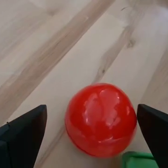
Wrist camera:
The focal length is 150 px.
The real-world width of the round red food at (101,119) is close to 0.048 m.
